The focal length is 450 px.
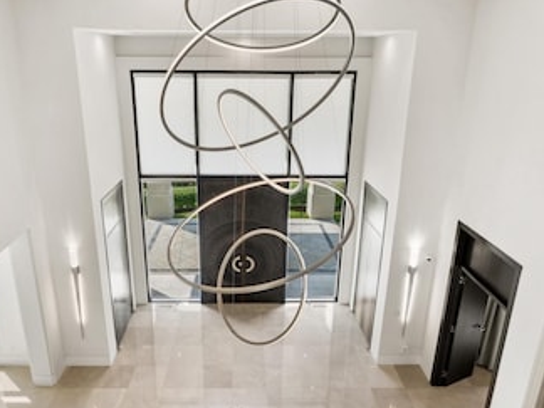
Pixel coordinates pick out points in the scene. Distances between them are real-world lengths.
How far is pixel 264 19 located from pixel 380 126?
2.71 metres

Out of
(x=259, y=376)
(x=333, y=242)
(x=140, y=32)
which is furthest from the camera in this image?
(x=333, y=242)

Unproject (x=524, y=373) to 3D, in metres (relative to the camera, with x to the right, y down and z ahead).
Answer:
(2.71, 1.83, 4.95)

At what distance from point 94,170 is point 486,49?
558 centimetres

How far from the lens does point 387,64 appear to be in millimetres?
7202

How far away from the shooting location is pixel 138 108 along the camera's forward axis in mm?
7939

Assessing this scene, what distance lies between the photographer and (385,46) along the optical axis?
726 centimetres

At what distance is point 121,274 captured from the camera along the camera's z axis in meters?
8.22

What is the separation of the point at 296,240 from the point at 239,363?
4514 millimetres

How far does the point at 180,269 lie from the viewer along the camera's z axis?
10.4 meters

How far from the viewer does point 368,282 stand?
8245mm

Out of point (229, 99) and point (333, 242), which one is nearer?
point (229, 99)

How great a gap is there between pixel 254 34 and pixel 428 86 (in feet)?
8.40

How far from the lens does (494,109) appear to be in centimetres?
561

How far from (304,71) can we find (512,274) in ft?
15.1

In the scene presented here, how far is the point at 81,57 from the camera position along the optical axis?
19.6 ft

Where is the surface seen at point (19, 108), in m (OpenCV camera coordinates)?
(-3.43, -1.29, 5.88)

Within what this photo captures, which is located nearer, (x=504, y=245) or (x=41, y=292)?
(x=504, y=245)

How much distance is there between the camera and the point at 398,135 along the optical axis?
671 centimetres

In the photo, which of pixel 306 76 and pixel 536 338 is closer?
pixel 536 338

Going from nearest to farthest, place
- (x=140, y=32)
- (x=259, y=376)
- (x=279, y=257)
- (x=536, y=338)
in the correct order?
1. (x=536, y=338)
2. (x=140, y=32)
3. (x=259, y=376)
4. (x=279, y=257)

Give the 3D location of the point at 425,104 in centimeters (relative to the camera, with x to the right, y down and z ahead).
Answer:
(213, -138, 638)

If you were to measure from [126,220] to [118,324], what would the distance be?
193cm
